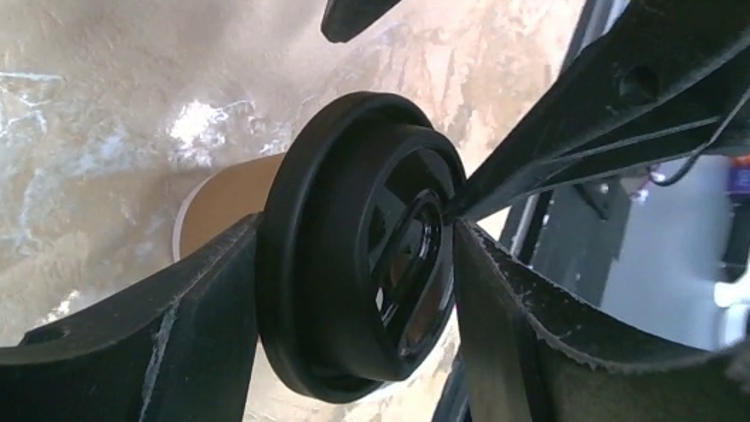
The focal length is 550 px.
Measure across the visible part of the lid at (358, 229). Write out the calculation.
True span: about 8.4 cm
Opposite edges: (343, 402), (371, 92)
Span in the image = sqrt((371 - 343)^2 + (402 - 92)^2) = 311 px
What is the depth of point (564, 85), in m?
0.126
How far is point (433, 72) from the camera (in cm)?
34.6
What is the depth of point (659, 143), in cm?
15.9
